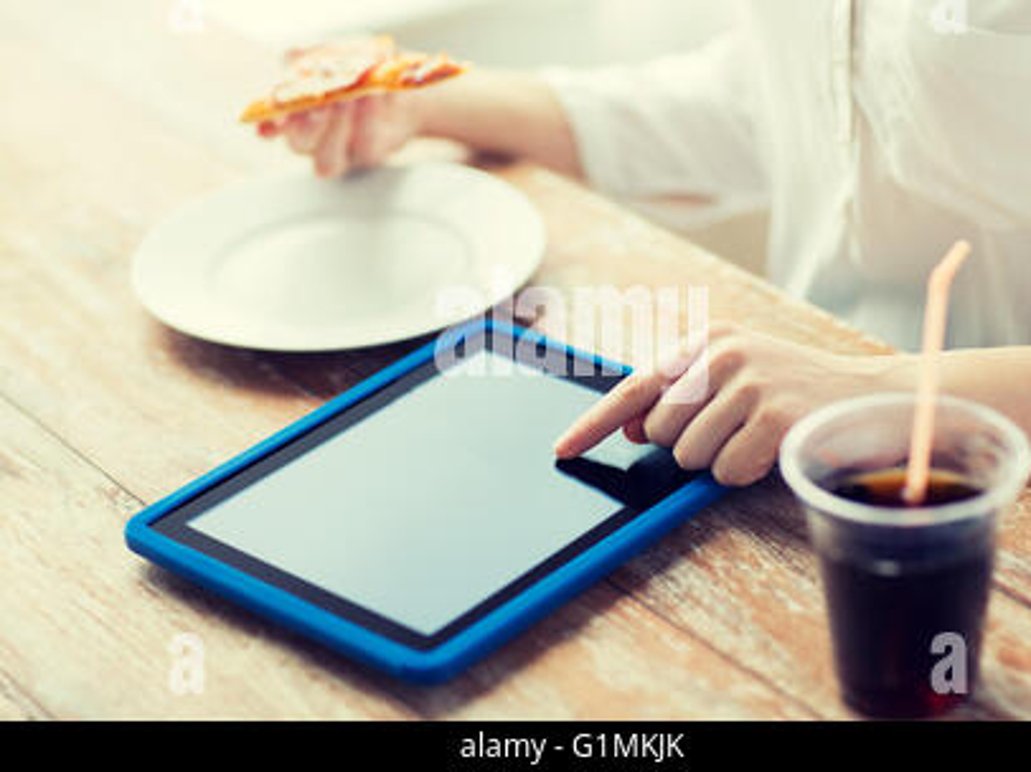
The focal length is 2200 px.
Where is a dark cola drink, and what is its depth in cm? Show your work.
Position in the image: (907, 603)
Edge pixels: (902, 468), (907, 717)
Size in the image = sqrt((907 - 902)^2 + (717 - 468)^2) = 249 px
Actual size ≈ 10.3 cm
Distance from the camera = focal length * actual size / size in the image = 2200 * 10.3 / 249 = 91.0 cm
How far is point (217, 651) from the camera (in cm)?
101.3
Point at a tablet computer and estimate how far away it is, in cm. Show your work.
Position in the image: (427, 504)
Edge pixels: (133, 549), (707, 473)
Size in the image = sqrt((707 - 133)^2 + (549 - 473)^2) = 579 px
Actual size ≈ 28.3 cm
Distance from the camera = focal length * actual size / size in the image = 2200 * 28.3 / 579 = 107.5 cm
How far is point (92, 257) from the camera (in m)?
1.415
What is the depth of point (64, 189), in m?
1.521
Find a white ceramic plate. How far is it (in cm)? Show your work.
Position in the image: (341, 260)
Edge pixels: (133, 280), (544, 234)
Size in the image = sqrt((544 - 133)^2 + (280 - 234)^2) = 414 px
Actual size ≈ 25.9 cm
Distance from the camera = focal length * actual size / size in the image = 2200 * 25.9 / 414 = 137.6 cm
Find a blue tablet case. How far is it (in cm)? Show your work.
Position in the image: (361, 636)
Edge pixels: (133, 549), (722, 488)
Size in the image = sqrt((722 - 133)^2 + (549 - 488)^2) = 592 px
Actual size ≈ 27.2 cm
Distance from the camera = focal length * actual size / size in the image = 2200 * 27.2 / 592 = 101.1 cm
